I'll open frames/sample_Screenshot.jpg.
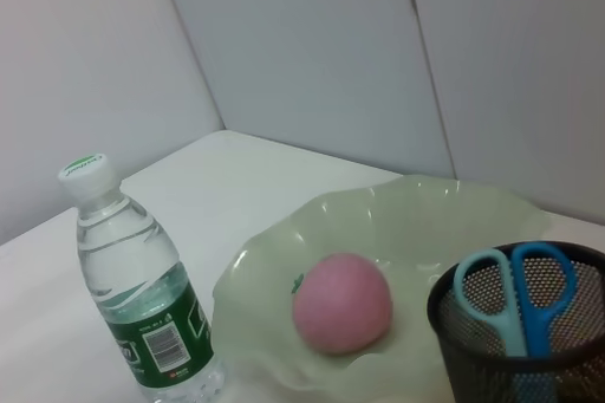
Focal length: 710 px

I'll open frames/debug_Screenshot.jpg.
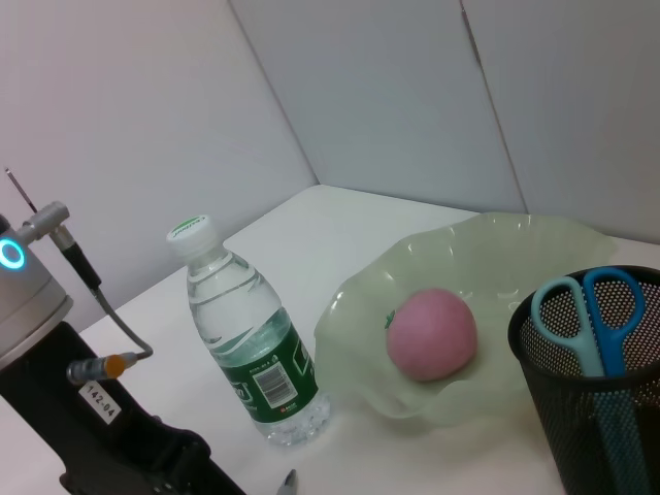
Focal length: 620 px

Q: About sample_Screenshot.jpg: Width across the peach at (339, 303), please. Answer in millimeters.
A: Just about 64 mm.
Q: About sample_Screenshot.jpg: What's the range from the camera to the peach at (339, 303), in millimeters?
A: Around 445 mm.
